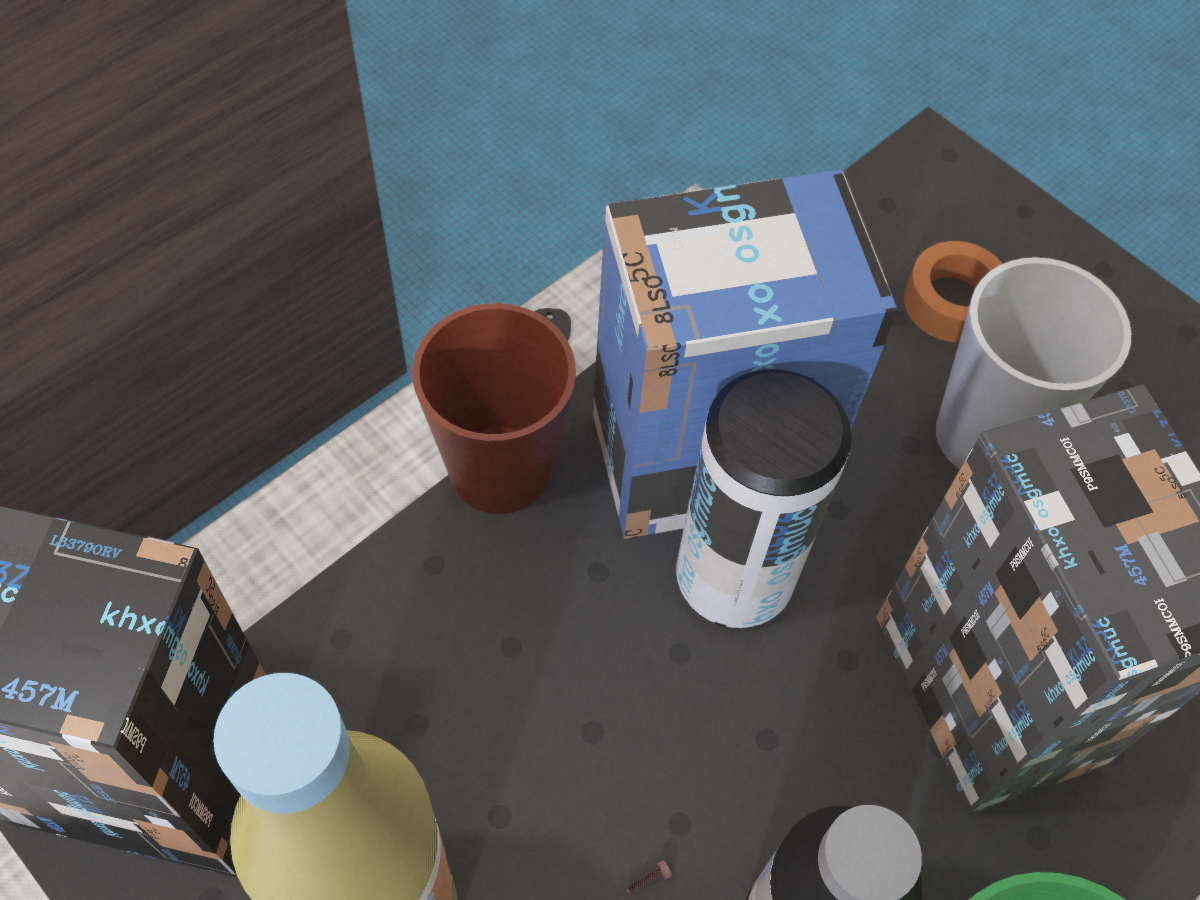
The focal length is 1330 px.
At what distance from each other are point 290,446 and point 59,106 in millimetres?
519

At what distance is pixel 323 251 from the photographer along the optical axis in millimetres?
1123

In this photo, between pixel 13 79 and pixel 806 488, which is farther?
pixel 13 79

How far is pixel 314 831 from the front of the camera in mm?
343

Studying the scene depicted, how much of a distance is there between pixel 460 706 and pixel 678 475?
134 millimetres

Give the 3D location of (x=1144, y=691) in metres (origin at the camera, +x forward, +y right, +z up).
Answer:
(0.435, 0.179, -0.079)

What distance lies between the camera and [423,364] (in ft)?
1.799

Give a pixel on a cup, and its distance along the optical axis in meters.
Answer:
[1035,339], 0.604 meters

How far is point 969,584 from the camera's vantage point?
486 millimetres

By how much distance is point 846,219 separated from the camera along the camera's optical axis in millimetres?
499

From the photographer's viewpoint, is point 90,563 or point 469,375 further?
point 469,375

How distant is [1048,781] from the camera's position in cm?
53.9

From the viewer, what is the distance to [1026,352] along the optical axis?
61.2cm

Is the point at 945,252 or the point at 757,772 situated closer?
the point at 757,772

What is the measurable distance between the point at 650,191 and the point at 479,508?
0.951 meters

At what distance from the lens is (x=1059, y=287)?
1.890 ft

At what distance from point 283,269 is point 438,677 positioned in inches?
24.42

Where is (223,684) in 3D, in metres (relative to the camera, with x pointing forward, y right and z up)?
(0.455, -0.129, -0.080)
